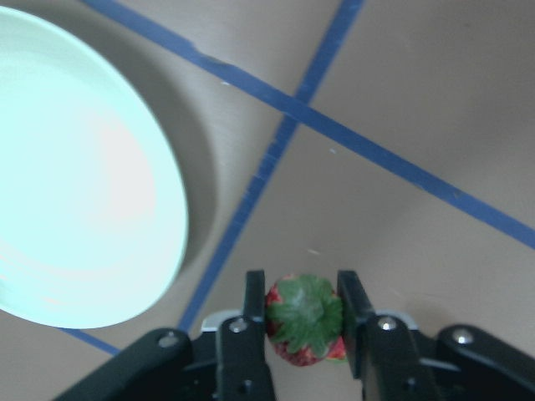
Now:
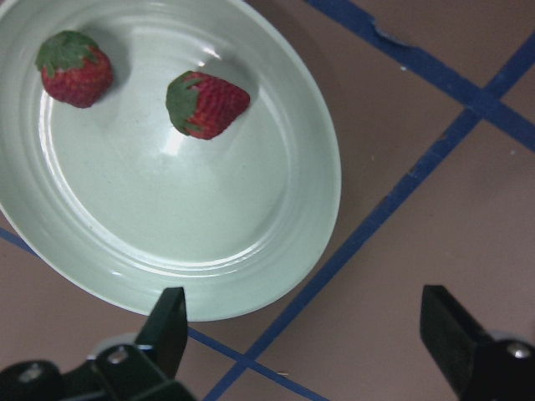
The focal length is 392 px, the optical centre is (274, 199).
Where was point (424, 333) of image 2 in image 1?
on the gripper
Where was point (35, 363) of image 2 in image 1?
on the gripper
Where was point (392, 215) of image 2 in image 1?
[250, 215]
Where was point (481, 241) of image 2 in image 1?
[331, 232]
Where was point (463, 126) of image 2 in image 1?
[286, 130]
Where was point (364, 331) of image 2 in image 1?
hidden
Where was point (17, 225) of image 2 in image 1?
out of view
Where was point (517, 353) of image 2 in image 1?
on the gripper
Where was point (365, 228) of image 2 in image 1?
[231, 229]
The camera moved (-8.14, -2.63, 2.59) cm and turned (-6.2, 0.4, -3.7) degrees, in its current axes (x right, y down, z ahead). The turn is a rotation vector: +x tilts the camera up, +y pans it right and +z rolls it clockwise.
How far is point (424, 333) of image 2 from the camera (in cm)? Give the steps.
Same point in image 1: it moves with the camera, so can't triangulate
Depth by eye: about 14.1 cm
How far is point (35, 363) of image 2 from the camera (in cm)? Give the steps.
Same point in image 1: it moves with the camera, so can't triangulate
Depth by eye: about 9.4 cm
